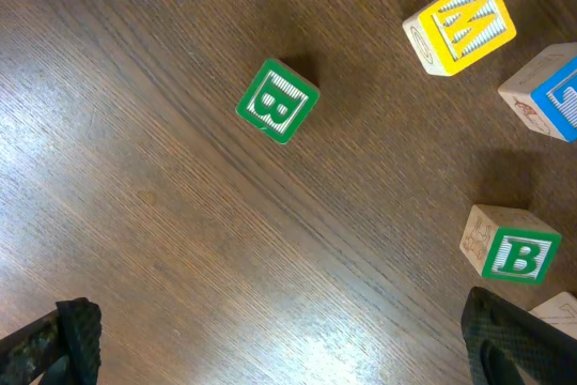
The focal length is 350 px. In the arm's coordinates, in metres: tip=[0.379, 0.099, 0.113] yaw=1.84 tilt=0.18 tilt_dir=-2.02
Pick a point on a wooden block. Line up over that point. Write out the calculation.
Wooden block: at (556, 92)
Where the gripper would land: (298, 183)
Gap right in the image ≈ 0.110 m
Gap up in the image ≈ 0.057 m
Image right, in the arm's axes = (cos(yaw), sin(yaw)) = (cos(1.84), sin(1.84)) = (-0.266, 0.964)
Image up, in the arm's axes = (-sin(yaw), cos(yaw)) = (-0.964, -0.266)
Move = gap right * image right + gap up * image up = 0.110 * (-0.266, 0.964) + 0.057 * (-0.964, -0.266) = (-0.084, 0.091) m
Target = tip + move = (0.379, 0.099) + (-0.084, 0.091) = (0.295, 0.190) m
Length of the move = sqrt((-0.084)^2 + 0.091^2) = 0.124 m
Lined up to begin with (within 0.02 m)? 0.124 >= 0.02, so no
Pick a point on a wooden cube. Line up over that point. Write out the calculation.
Wooden cube: at (511, 242)
Where the gripper would land: (298, 183)
Gap right in the image ≈ 0.110 m
Gap up in the image ≈ -0.015 m
Image right, in the arm's axes = (cos(yaw), sin(yaw)) = (cos(1.84), sin(1.84)) = (-0.266, 0.964)
Image up, in the arm's axes = (-sin(yaw), cos(yaw)) = (-0.964, -0.266)
Move = gap right * image right + gap up * image up = 0.110 * (-0.266, 0.964) + (-0.015) * (-0.964, -0.266) = (-0.015, 0.110) m
Target = tip + move = (0.379, 0.099) + (-0.015, 0.110) = (0.364, 0.209) m
Length of the move = sqrt((-0.015)^2 + 0.110^2) = 0.111 m
Lined up to begin with (within 0.02 m)? 0.111 >= 0.02, so no
